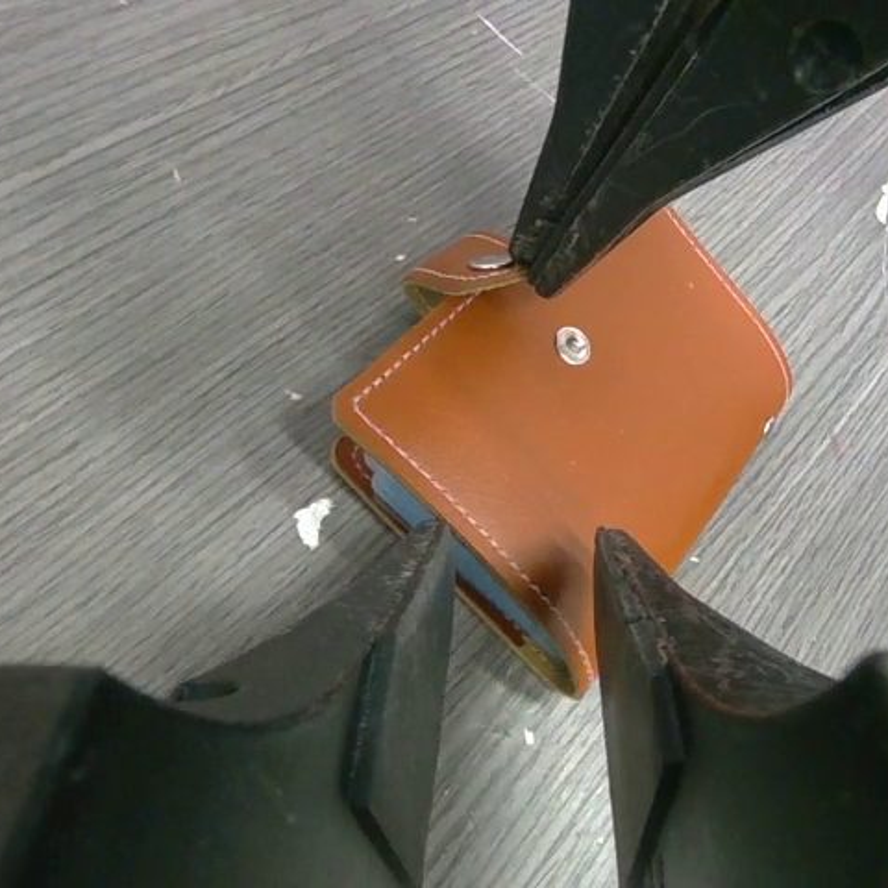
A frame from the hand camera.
**Compared to the light blue credit card located at 491,583, which way vertically is the brown leather wallet located at 583,407 in the image, down or up?**
up

**Does the claw lie to the right of the brown leather wallet located at 583,407 here? Write 1 for yes and 0 for no.**
0

